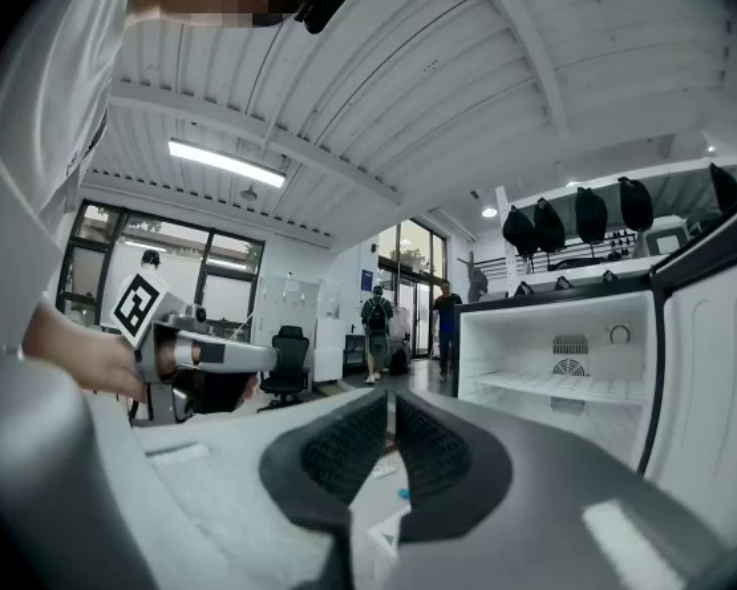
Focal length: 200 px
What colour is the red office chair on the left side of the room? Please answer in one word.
Black
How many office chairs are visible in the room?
One chair
Of point (332, 367) and the shelf at (563, 388), which has the smaller depth?
the shelf at (563, 388)
Would point (280, 278) be more than 600 centimetres from the camera in this shot? Return a boolean.
false
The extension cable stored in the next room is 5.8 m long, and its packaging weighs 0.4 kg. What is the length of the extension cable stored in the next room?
5.8 m
Quick one: depth of point (332, 267)? No need to be exact.
402 centimetres
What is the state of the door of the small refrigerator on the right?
Wide open
